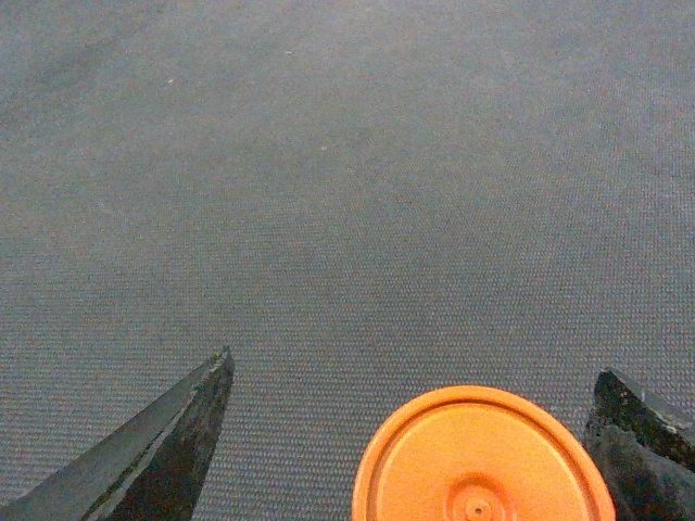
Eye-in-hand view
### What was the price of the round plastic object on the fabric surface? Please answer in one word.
Unknown

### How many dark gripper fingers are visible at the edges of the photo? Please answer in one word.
Two

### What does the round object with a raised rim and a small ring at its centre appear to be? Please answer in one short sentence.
It appears to be an orange plastic cap or lid.

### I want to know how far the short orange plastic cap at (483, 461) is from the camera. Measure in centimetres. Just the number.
7.9

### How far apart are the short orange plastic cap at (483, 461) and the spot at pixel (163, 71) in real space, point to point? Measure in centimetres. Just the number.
44.4

